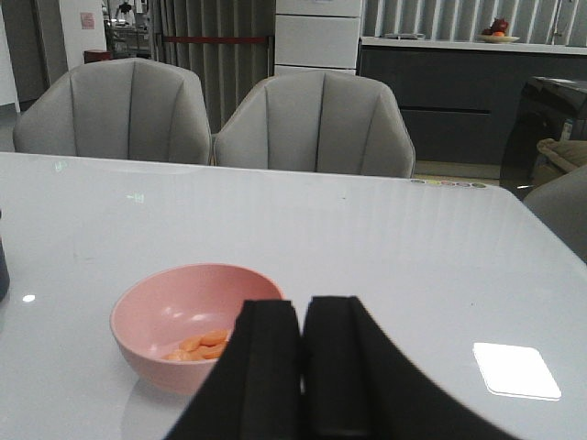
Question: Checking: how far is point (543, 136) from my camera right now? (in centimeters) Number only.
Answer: 174.7

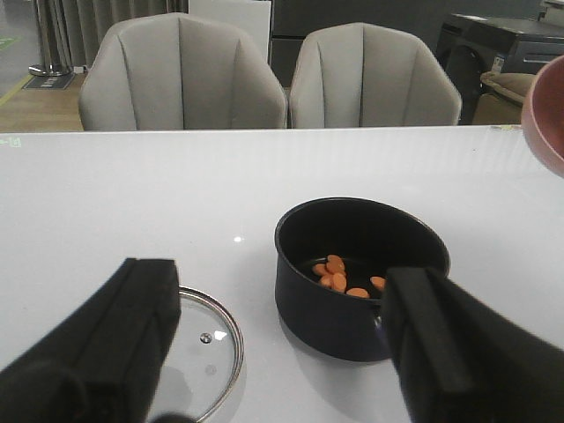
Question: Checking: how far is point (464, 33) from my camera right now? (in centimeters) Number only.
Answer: 212.8

